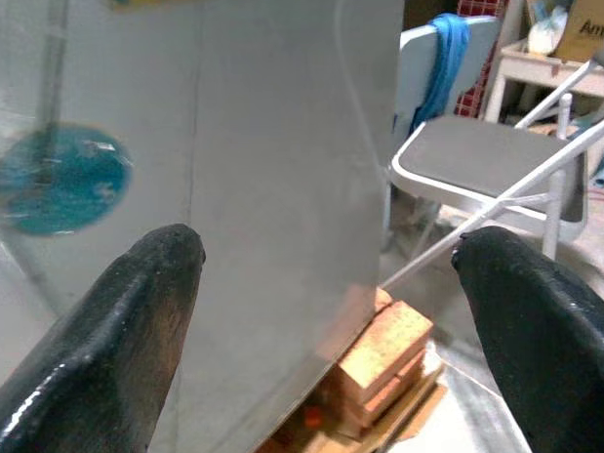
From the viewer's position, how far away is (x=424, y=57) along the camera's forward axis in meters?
0.88

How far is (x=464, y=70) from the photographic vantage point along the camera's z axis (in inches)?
39.36

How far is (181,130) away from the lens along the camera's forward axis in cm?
25.3

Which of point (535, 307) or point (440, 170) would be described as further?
point (440, 170)

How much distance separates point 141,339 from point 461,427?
927 mm

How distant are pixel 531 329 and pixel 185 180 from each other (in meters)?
0.24

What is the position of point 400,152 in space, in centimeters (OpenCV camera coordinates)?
(21.8, -16.4, 87.1)

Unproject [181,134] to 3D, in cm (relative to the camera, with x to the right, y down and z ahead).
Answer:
(-7.9, -6.0, 25.3)

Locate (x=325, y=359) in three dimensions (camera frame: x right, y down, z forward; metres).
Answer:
(0.040, 0.229, 0.675)

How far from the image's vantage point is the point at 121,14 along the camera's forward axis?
19.3 cm

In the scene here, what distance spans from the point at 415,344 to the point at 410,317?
0.177 feet

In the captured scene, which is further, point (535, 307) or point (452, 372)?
point (452, 372)

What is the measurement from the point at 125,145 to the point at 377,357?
0.63 meters

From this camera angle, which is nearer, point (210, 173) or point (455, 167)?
point (210, 173)

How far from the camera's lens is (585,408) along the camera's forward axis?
0.198ft

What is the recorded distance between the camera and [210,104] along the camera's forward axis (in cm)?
26.2

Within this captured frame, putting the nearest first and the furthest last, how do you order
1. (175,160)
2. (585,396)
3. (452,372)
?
(585,396) → (175,160) → (452,372)

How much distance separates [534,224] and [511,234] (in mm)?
741

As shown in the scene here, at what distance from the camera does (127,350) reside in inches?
2.43

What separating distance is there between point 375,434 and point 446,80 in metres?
0.81

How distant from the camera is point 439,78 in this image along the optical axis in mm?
941

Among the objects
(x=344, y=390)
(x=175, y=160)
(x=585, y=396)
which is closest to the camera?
(x=585, y=396)

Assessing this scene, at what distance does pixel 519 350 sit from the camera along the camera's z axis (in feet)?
0.25
